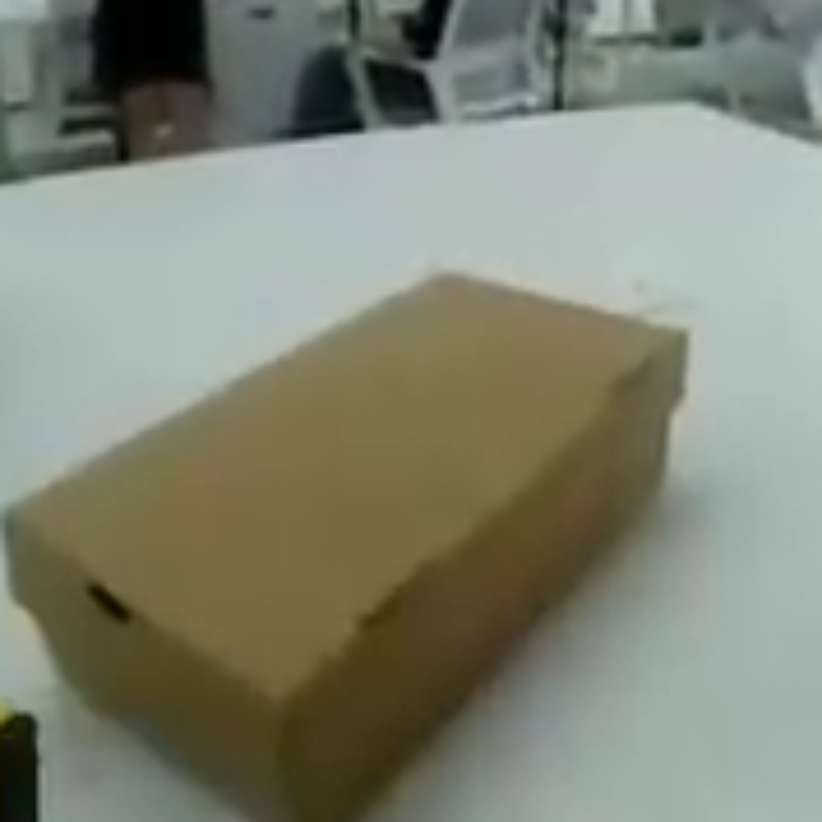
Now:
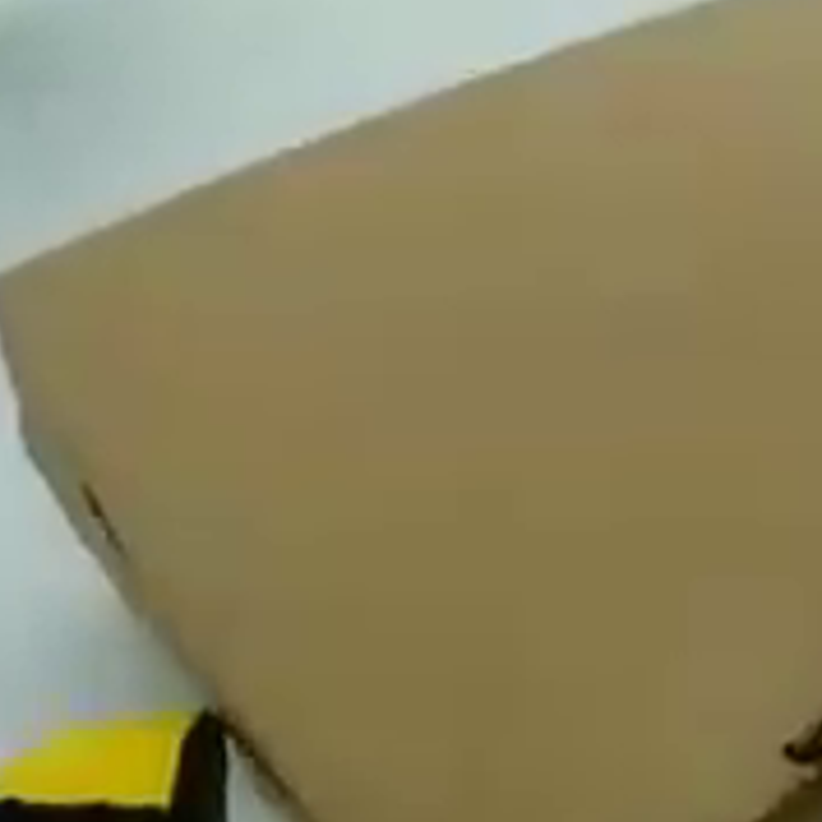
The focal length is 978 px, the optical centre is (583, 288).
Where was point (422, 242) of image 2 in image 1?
[206, 482]
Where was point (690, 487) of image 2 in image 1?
[319, 559]
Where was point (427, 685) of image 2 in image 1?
[238, 623]
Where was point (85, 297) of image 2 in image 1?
[64, 516]
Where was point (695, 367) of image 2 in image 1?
[320, 520]
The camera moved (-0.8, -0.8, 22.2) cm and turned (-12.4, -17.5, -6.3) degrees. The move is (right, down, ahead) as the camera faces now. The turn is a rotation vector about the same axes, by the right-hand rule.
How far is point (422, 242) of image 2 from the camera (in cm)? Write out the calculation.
Same point in image 1: (206, 482)
Lens distortion: too large to triangulate
Estimated depth ~ 15.8 cm
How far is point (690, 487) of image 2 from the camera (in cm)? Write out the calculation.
Same point in image 1: (319, 559)
Lens distortion: too large to triangulate
Estimated depth ~ 11.6 cm
